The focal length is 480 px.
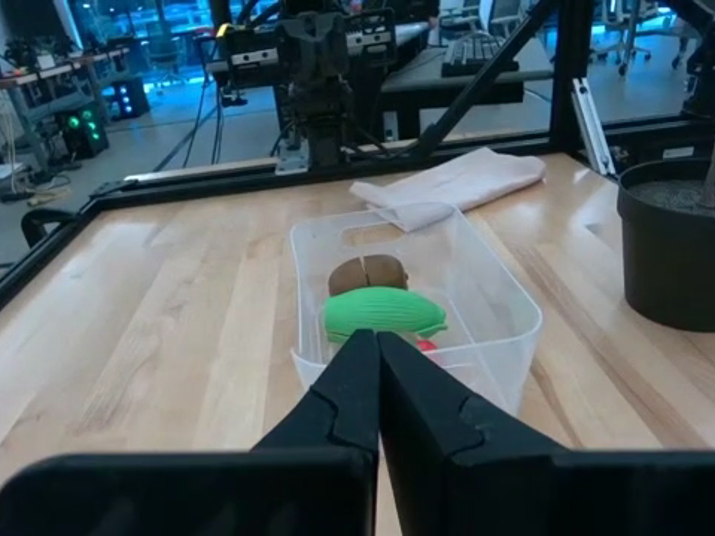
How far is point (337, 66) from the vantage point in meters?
0.51

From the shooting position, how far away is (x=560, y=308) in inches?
15.96

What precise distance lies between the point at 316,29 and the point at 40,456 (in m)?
0.45

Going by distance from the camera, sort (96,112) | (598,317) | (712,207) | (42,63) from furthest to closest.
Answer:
(96,112), (42,63), (598,317), (712,207)

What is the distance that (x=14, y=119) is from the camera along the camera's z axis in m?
3.88

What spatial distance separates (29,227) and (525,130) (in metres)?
0.78

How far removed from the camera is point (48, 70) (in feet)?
12.50

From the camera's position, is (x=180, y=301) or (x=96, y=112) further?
(x=96, y=112)

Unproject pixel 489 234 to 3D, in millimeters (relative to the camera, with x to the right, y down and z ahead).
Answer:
(145, -37, 538)

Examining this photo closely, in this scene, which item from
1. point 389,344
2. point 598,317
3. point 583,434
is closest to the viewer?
point 389,344

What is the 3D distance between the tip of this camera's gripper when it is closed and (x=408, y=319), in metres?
0.25

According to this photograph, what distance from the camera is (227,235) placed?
60.4cm

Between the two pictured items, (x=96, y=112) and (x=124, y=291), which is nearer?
(x=124, y=291)

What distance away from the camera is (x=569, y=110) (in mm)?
716

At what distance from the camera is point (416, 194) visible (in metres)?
0.63

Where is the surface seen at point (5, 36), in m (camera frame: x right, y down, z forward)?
(-2.807, -1.848, 3.695)

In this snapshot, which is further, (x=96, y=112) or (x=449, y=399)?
(x=96, y=112)

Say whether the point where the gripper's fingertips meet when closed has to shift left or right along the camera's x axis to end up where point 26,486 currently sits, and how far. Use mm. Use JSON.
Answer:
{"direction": "left", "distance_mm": 30}

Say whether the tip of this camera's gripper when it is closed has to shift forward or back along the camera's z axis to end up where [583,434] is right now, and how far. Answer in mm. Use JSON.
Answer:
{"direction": "forward", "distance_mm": 186}

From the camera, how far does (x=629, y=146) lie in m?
0.75

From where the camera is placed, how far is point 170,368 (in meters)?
0.38

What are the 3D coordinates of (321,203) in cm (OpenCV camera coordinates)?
(-5.1, -9.0, 67.0)

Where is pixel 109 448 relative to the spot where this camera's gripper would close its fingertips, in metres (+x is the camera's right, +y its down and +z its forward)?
(-0.173, 0.102, 0.206)

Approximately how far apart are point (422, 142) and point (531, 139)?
0.18 m

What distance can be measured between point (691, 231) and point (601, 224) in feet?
0.72

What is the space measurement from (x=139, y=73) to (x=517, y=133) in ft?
15.66

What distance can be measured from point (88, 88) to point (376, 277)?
497.6 centimetres
